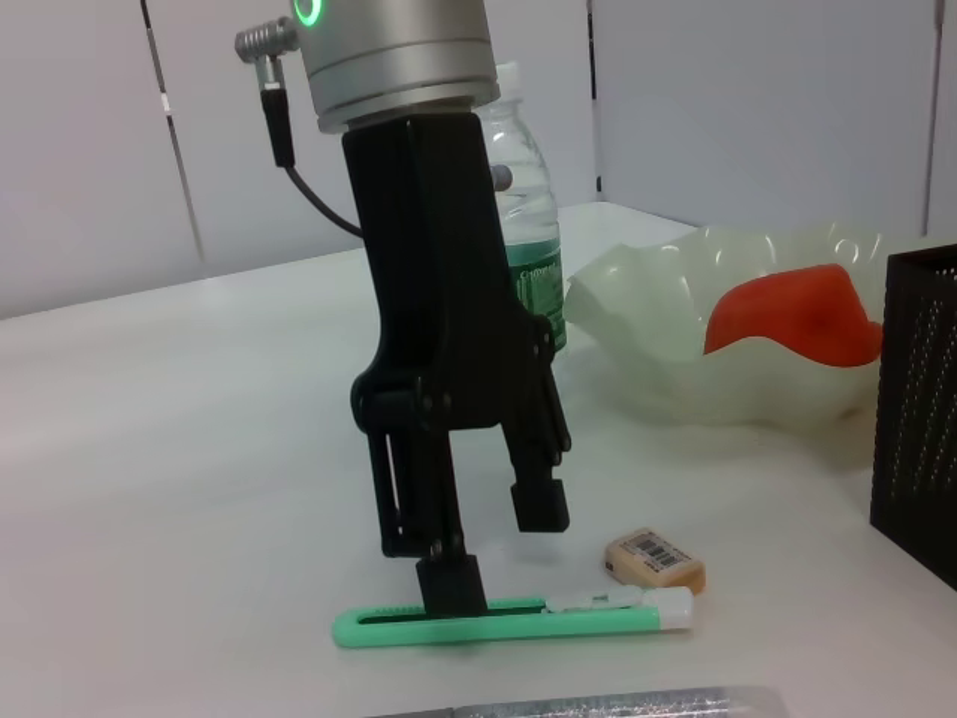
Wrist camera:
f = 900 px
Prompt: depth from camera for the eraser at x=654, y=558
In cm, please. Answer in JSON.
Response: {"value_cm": 33.6}

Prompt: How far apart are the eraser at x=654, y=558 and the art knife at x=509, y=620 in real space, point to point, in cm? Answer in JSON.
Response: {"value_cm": 5.9}

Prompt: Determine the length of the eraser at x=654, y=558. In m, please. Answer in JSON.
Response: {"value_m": 0.037}

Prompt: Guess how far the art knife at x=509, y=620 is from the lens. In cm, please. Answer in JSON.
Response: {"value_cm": 32.0}

